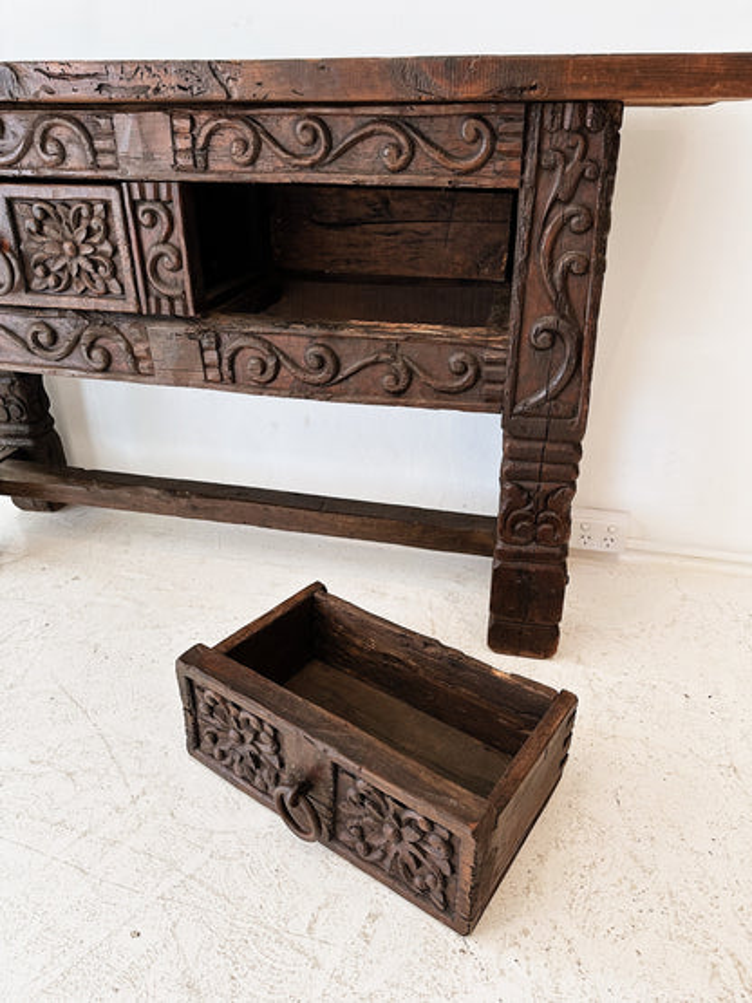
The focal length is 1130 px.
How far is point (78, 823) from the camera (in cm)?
141.8
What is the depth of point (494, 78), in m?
1.369
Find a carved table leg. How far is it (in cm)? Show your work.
Position in the image: (548, 362)
Endpoints: (521, 649), (575, 107)
Apparent size = sqrt((575 - 521)^2 + (649 - 107)^2) = 545 px
Actual size: about 72.7 cm
Distance = focal length * actual size / apparent size = 1130 * 72.7 / 545 = 150.7 cm
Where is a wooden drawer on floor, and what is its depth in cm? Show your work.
Position in the image: (380, 747)
Endpoints: (188, 653), (532, 819)
Apparent size = sqrt((532 - 188)^2 + (819 - 653)^2) = 382 px
Actual size: about 47.0 cm
Distance = focal length * actual size / apparent size = 1130 * 47.0 / 382 = 139.0 cm
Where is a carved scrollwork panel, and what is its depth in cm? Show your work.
Position in the image: (353, 143)
Endpoints: (172, 140), (519, 147)
Apparent size = sqrt((519 - 172)^2 + (147 - 140)^2) = 347 px
Actual size: about 44.6 cm
Distance = focal length * actual size / apparent size = 1130 * 44.6 / 347 = 145.2 cm
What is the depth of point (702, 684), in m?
1.660
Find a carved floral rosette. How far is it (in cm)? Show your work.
Position in the image: (396, 841)
Endpoints: (337, 788), (452, 890)
Apparent size = sqrt((452 - 337)^2 + (890 - 788)^2) = 154 px
Actual size: about 17.5 cm
Distance = focal length * actual size / apparent size = 1130 * 17.5 / 154 = 128.4 cm
